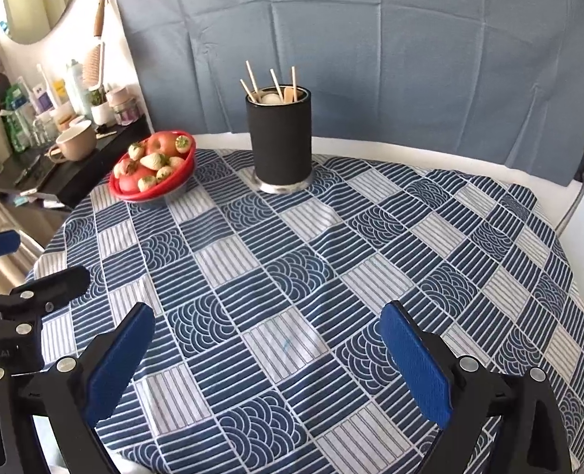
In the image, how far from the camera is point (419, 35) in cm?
39.7

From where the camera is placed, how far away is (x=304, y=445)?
0.230m

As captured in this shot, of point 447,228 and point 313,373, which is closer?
point 313,373

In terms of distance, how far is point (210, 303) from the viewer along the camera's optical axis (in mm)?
351

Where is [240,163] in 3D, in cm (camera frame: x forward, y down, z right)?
(56.9, -15.2, -10.5)

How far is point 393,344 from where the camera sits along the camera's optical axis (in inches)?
4.13

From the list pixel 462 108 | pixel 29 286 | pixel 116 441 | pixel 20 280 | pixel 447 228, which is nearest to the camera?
pixel 29 286

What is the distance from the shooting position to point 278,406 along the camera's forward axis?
0.262 m

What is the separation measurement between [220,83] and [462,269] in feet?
1.972

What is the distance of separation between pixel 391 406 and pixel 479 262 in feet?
0.859

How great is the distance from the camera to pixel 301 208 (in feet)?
1.540

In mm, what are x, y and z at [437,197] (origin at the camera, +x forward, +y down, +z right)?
(482, -71, 273)

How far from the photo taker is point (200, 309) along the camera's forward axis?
1.127 ft

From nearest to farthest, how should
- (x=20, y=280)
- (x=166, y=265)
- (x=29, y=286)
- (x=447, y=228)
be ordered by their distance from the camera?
1. (x=29, y=286)
2. (x=166, y=265)
3. (x=447, y=228)
4. (x=20, y=280)

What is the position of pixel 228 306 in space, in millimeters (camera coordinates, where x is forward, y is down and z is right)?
(347, 88, -78)

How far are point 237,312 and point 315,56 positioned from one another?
0.482 meters

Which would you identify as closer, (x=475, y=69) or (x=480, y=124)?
(x=475, y=69)

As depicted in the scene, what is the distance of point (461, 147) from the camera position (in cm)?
54.3

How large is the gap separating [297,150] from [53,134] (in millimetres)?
775

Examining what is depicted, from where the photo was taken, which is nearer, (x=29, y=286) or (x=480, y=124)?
(x=29, y=286)

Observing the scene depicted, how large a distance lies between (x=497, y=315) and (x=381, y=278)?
0.607 feet

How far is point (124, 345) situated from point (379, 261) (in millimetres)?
356

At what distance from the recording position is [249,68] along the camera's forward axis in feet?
1.702
